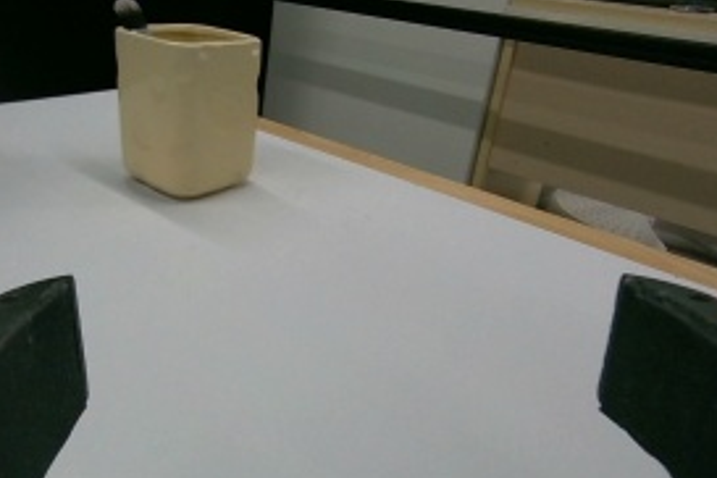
1. To put the cup at the image centre by turning the camera, should the camera turn left or right?
Left
2. If the gripper is at the image centre, which way, left or right, must it move in the image to reach the cup?
Left
